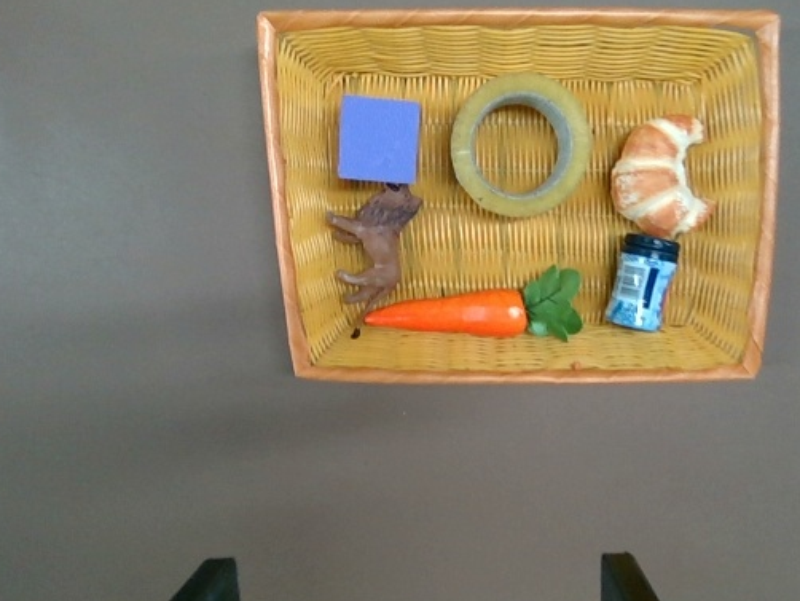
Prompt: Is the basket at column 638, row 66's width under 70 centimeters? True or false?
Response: True.

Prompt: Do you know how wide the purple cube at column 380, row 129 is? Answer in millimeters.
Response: 59

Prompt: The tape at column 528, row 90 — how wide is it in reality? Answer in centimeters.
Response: 11.2

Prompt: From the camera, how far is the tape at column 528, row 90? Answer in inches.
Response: 19.2

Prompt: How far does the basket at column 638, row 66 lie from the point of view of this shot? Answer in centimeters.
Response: 50.5

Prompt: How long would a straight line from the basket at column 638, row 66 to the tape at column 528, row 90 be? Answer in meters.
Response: 0.097

